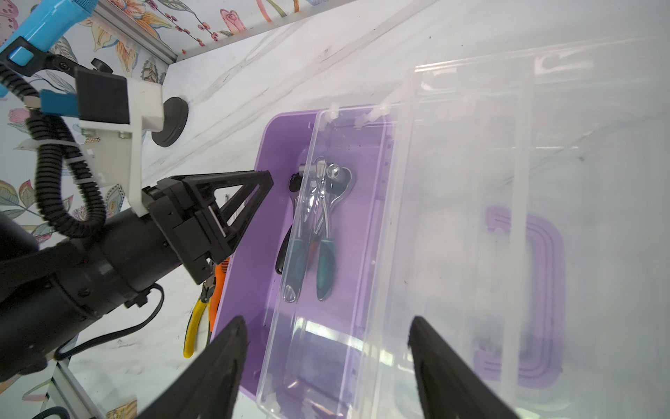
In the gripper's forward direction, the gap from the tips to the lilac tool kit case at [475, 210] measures 5.2 in.
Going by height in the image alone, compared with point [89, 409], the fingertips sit higher.
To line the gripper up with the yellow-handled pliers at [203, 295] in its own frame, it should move 7.0 in to the left and 7.4 in down.
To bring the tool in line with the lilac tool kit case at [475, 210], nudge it right.
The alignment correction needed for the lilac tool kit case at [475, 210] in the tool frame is 5.8 in to the right and 0.9 in down.
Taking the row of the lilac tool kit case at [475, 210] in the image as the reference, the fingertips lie below it.
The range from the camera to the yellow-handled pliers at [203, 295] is 13.6 in.
